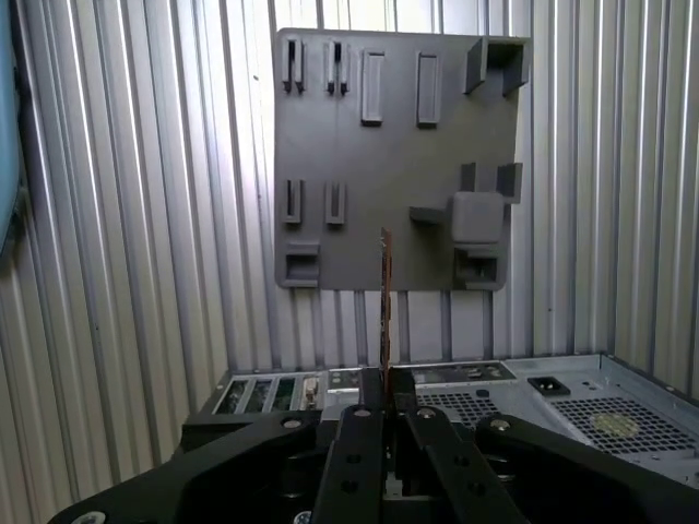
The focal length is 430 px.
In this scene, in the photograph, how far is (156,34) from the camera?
35.2cm

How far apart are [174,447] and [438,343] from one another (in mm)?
264

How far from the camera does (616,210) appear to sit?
0.387 meters

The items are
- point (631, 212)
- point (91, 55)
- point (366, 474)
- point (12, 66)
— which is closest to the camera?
point (366, 474)

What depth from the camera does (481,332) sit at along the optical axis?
397 mm

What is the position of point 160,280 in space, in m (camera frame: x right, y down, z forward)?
(-0.167, 0.012, 0.377)

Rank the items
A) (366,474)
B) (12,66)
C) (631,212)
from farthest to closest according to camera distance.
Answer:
(631,212)
(12,66)
(366,474)

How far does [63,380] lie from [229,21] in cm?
34.7

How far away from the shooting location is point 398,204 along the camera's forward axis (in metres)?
0.372

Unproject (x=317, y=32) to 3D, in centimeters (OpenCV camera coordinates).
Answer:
(-2.7, -19.2, 35.1)

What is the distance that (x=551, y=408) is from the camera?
300 mm

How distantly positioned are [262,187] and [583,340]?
0.326 meters

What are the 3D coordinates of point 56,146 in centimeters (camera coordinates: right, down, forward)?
(-24.7, -10.1, 35.9)

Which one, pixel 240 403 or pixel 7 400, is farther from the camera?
pixel 7 400

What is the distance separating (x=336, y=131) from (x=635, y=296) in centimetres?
31.3

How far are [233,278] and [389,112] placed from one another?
0.196 m

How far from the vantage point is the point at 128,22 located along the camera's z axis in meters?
0.349

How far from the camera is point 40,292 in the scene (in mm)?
376

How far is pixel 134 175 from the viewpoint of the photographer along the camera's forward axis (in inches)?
14.38

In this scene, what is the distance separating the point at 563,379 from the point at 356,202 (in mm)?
236

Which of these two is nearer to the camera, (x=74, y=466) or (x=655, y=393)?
(x=655, y=393)

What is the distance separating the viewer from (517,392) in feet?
1.072

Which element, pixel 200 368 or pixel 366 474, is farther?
pixel 200 368
